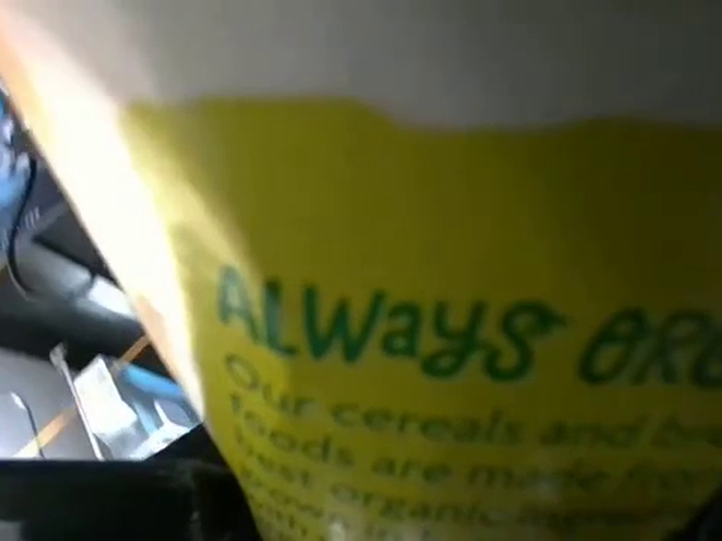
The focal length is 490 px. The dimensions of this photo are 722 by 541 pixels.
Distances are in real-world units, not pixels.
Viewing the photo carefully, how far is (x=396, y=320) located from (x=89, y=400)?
392.7cm

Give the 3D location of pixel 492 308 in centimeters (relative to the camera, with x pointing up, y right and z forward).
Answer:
(-0.4, 1.3, 4.8)

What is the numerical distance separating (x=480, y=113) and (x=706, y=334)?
0.102 ft

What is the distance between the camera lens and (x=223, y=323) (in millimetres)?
52

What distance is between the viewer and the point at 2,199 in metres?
0.832

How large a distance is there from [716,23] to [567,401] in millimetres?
35

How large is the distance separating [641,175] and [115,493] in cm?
5.1

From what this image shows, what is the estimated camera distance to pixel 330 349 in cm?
5.0

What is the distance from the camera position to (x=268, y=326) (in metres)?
0.050

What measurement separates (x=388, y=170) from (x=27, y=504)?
1.57 inches

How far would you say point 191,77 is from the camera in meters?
0.044

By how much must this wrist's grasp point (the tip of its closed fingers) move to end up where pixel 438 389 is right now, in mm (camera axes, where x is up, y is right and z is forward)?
(8, 6, -59)

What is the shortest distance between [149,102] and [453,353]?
0.126 feet

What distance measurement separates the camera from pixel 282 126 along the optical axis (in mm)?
44

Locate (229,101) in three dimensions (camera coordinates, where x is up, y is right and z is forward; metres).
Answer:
(0.016, -0.012, 0.044)

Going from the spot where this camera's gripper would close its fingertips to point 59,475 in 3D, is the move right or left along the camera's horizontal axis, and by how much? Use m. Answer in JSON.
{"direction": "left", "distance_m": 0.024}

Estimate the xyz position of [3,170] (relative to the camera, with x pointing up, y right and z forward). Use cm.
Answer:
(18.5, -65.8, 84.7)

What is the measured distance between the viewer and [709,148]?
45mm

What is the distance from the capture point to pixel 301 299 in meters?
0.049

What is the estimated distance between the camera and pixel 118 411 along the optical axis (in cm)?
341.7

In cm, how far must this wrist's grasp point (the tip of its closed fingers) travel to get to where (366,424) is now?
5.8
